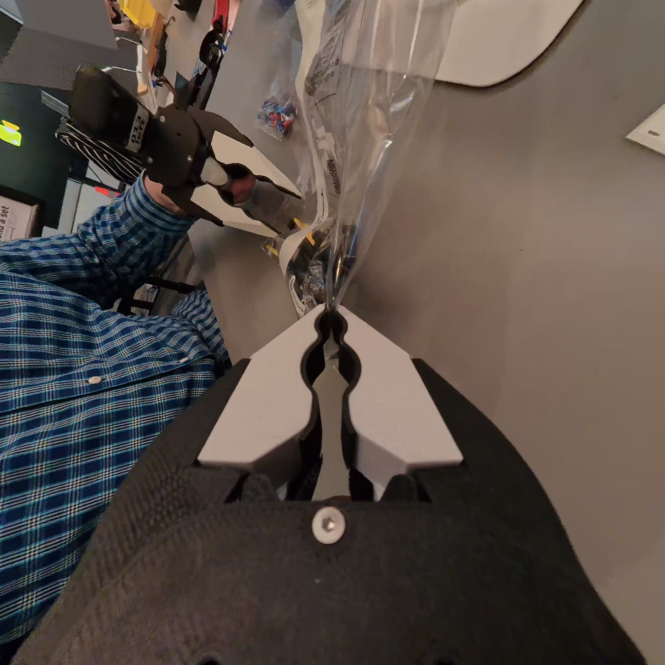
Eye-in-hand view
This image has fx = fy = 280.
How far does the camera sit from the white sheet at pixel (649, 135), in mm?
The depth is 126 millimeters.
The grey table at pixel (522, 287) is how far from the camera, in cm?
The camera is 15.4 centimeters from the grey table at pixel (522, 287).
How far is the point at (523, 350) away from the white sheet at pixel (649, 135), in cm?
Best guess: 11.0 centimeters.
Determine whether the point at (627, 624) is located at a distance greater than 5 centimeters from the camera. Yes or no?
yes
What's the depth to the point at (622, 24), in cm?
I'd say 13.9 centimeters.
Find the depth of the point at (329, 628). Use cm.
It's about 3.9 centimeters away.
